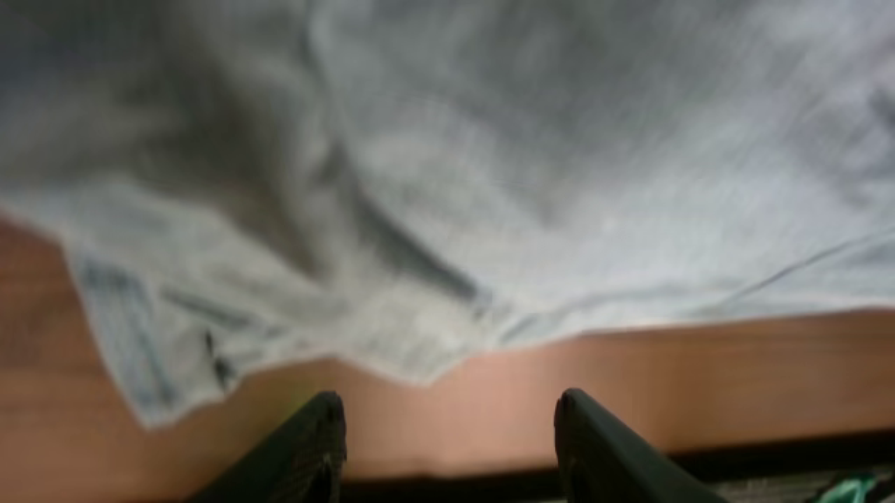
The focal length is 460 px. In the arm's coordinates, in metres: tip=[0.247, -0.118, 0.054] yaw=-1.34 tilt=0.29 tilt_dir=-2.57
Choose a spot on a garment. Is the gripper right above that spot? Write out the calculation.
Garment: pixel (402, 186)
Going straight down, the gripper lands at: (428, 230)
Offset right in the picture ≈ -0.008 m
Offset up in the picture ≈ 0.014 m
Picture right, in the arm's axes = (cos(yaw), sin(yaw)) = (cos(-1.34), sin(-1.34)) = (0.229, -0.973)
Picture up, in the arm's axes = (-sin(yaw), cos(yaw)) = (0.973, 0.229)
Move = offset right * picture right + offset up * picture up = -0.008 * (0.229, -0.973) + 0.014 * (0.973, 0.229) = (0.012, 0.011) m
Target = tip + move = (0.247, -0.118) + (0.012, 0.011) = (0.259, -0.107) m
Distance to move = sqrt(0.012^2 + 0.011^2) = 0.016 m
Lined up (within 0.02 m)? 0.016 < 0.02, so yes
